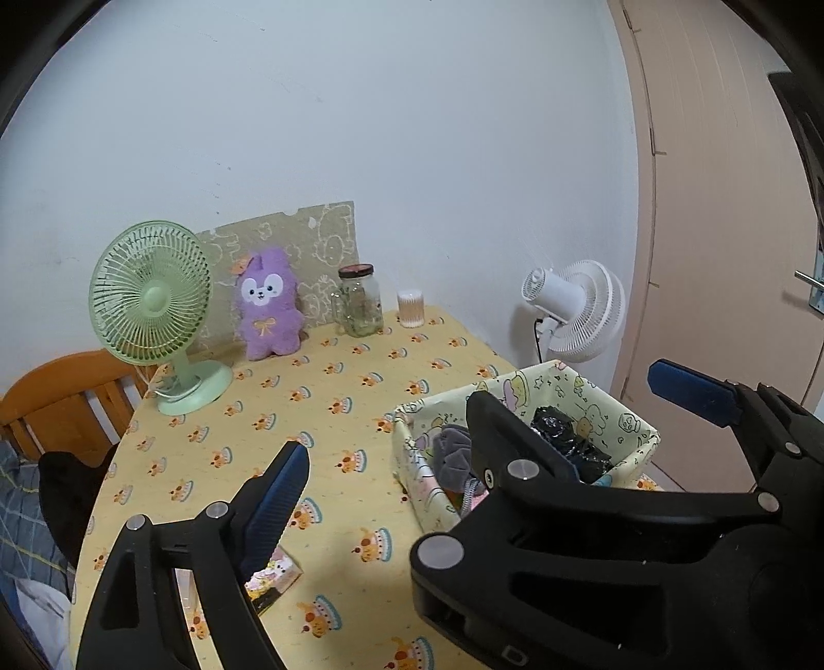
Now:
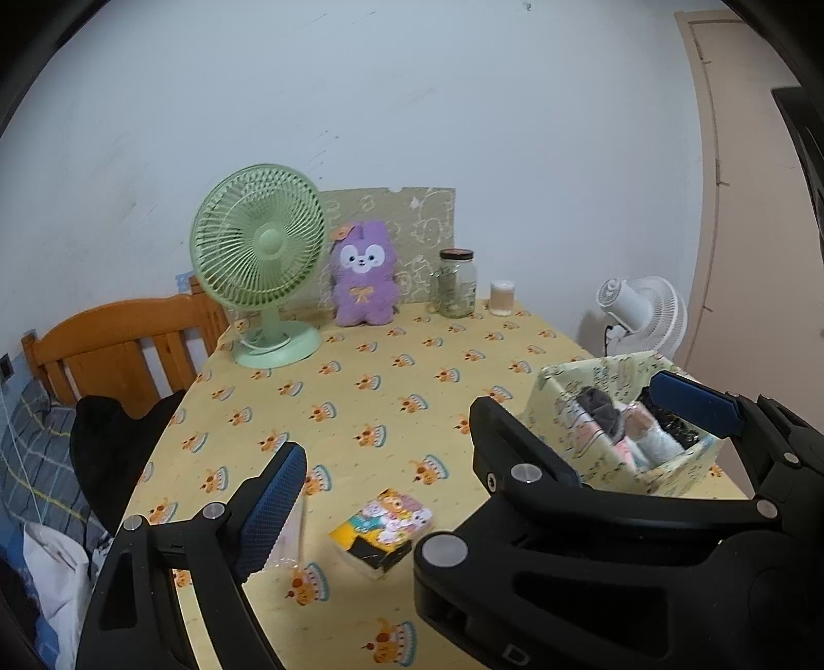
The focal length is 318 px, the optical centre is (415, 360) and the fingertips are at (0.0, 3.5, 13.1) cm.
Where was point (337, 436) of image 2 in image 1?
[230, 482]
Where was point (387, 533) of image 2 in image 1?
[253, 582]
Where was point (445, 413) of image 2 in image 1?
[329, 450]
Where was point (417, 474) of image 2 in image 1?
[293, 519]
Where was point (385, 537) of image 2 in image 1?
[252, 585]
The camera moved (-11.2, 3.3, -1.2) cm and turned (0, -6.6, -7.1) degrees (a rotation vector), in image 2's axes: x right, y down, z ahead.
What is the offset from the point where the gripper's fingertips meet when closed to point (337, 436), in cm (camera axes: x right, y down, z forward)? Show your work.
In image 1: (230, 482)
Lens distortion: too large to triangulate
Depth ≈ 35.4 cm
Right of the camera ≈ -9.0 cm
Down from the camera ≈ 8.8 cm
Offset = (right, down, depth) - fingertips = (-9.0, 8.8, 35.4) - (0.0, 3.5, 13.1) = (-9.0, 5.3, 22.3) cm
Between the fingers? no
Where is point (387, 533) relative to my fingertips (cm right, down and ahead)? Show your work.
In image 1: (253, 582)
Lens distortion: too large to triangulate
Depth ≈ 22.1 cm
Right of the camera ≈ -2.2 cm
Down from the camera ≈ 13.4 cm
Offset = (right, down, depth) - fingertips = (-2.2, 13.4, 22.1) - (0.0, 3.5, 13.1) = (-2.2, 9.9, 9.0) cm
Between the fingers? no
